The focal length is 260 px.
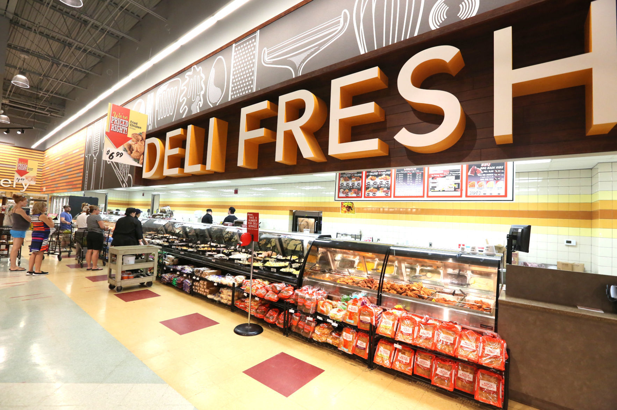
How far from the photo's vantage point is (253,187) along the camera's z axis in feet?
28.2

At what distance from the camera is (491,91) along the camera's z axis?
2.78m

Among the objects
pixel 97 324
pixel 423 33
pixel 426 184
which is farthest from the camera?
pixel 426 184

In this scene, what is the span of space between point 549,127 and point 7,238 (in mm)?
13881

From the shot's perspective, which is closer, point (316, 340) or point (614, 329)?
point (614, 329)

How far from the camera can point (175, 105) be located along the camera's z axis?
8.11 metres

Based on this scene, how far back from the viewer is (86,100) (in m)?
14.0

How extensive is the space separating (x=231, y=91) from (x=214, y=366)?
5932mm

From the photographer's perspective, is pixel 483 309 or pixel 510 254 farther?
pixel 510 254

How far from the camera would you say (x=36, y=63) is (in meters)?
13.8

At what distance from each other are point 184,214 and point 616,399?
1207cm

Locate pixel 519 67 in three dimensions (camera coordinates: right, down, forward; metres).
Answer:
(2.14, -1.40, 2.67)

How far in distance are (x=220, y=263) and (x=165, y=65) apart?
24.9 ft

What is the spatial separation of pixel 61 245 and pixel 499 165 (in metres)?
14.8

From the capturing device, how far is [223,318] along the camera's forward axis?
4.28 metres

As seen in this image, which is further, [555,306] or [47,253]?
[47,253]

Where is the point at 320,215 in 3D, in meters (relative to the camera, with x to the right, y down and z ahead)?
(0.31, 0.29, 7.12)

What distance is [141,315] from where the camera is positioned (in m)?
4.27

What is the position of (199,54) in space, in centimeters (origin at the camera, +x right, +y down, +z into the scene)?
(-315, -434, 761)

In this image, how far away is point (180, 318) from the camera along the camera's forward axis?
165 inches

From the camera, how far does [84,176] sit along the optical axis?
41.6ft

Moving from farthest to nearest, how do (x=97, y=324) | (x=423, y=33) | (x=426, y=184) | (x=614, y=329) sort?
1. (x=426, y=184)
2. (x=97, y=324)
3. (x=423, y=33)
4. (x=614, y=329)

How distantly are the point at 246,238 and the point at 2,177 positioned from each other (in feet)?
82.8
